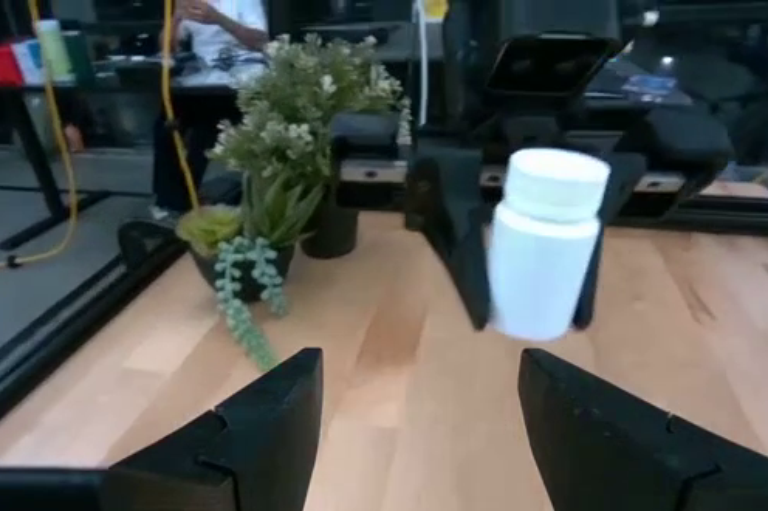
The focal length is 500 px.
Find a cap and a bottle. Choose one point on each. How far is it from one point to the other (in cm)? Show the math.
Cap: at (558, 178), depth ≈ 17.8 cm
Bottle: at (547, 225), depth ≈ 18.7 cm
Difference in the image plane ≈ 1.5 cm
Depth difference = 18.7 − 17.8 = 0.9 cm
Distance = √(difference in the image plane² + depth difference²) = √(1.5² + 0.9²) = 1.7 cm
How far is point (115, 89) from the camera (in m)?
1.977
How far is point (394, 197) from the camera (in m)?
0.269
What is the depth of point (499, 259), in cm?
20.3
